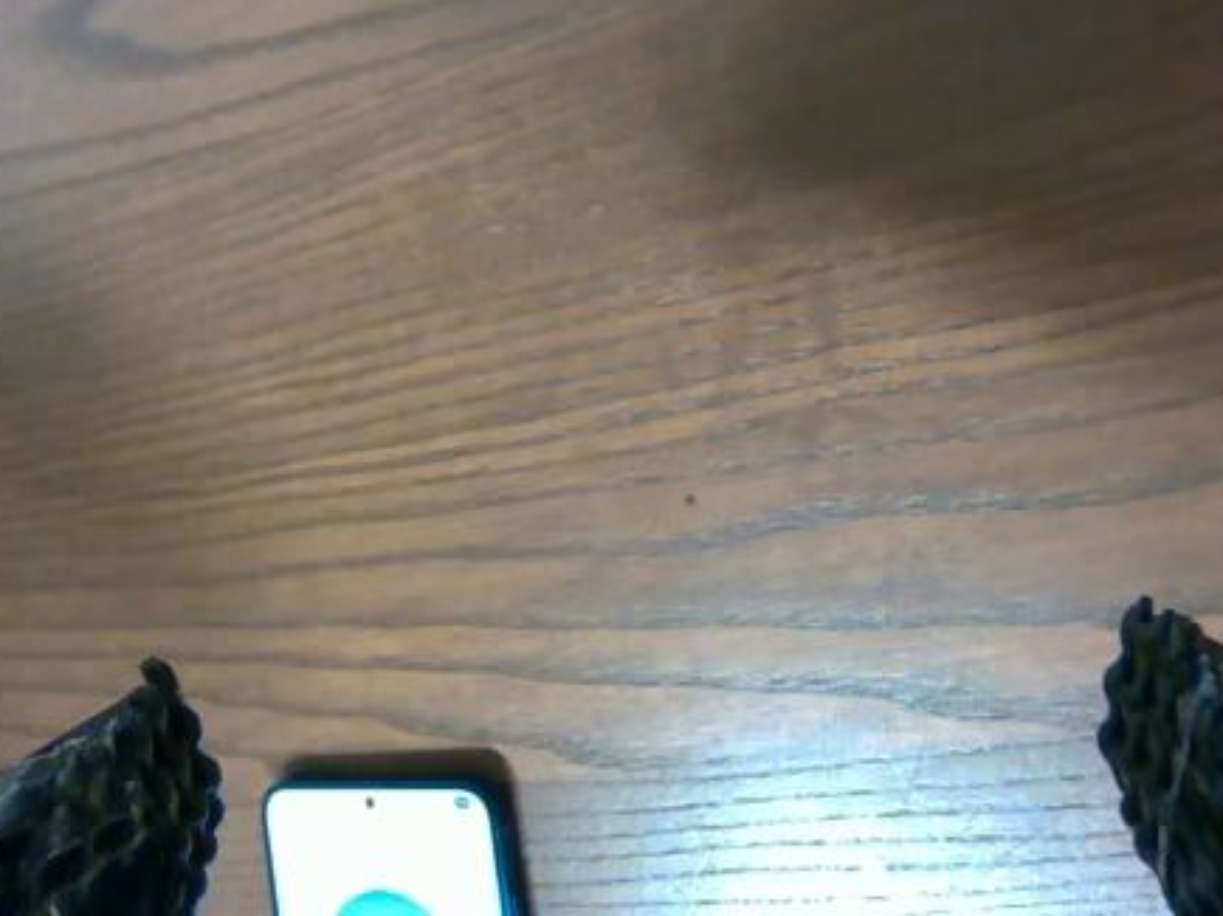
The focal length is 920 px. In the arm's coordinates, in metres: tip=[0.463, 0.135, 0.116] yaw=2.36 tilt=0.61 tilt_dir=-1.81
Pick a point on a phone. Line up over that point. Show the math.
Phone: pixel (387, 846)
Spot straight below the gripper: (811, 600)
Gap right in the picture: about -0.111 m
Gap up in the picture: about -0.070 m
Picture right, in the arm's axes = (cos(yaw), sin(yaw)) = (cos(2.36), sin(2.36)) = (-0.710, 0.704)
Picture up, in the arm's axes = (-sin(yaw), cos(yaw)) = (-0.704, -0.710)
Move = gap right * picture right + gap up * picture up = -0.111 * (-0.710, 0.704) + (-0.070) * (-0.704, -0.710) = (0.128, -0.028) m
Target = tip + move = (0.463, 0.135) + (0.128, -0.028) = (0.591, 0.107) m
Length of the move = sqrt(0.128^2 + (-0.028)^2) = 0.131 m
Already lined up (within 0.02 m)? 0.131 >= 0.02, so no
